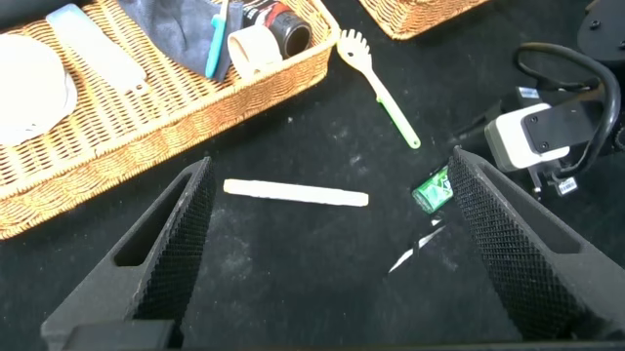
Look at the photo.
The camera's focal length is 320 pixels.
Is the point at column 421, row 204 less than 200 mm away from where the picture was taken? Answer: No
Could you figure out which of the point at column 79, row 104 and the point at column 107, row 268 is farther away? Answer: point at column 79, row 104
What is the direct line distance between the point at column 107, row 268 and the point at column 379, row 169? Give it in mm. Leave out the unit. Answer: 323
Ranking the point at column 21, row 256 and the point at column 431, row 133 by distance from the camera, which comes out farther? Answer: point at column 431, row 133
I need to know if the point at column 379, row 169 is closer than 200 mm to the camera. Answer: No
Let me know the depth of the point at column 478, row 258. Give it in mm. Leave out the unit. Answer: 342
